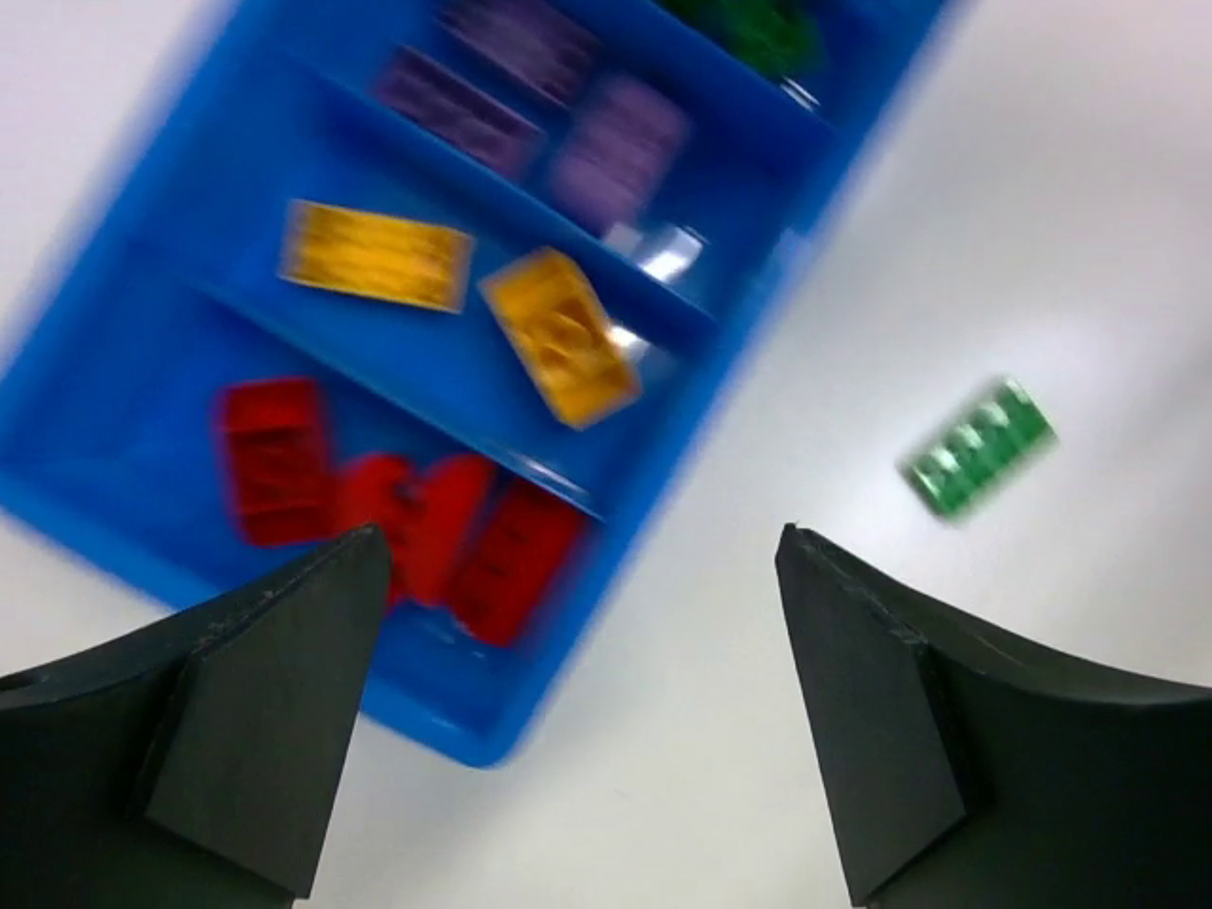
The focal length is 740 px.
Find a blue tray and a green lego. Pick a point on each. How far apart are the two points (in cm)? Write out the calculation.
Blue tray: pixel (175, 311), depth ≈ 27.3 cm
Green lego: pixel (1004, 427), depth ≈ 34.1 cm
Gap in the image plane ≈ 34.6 cm
Depth gap = 34.1 − 27.3 = 6.8 cm
Straight-line distance = √(gap in the image plane² + depth gap²) = √(34.6² + 6.8²) = 35.3 cm
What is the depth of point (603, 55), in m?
0.29
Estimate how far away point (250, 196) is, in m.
0.28
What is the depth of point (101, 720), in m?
0.07
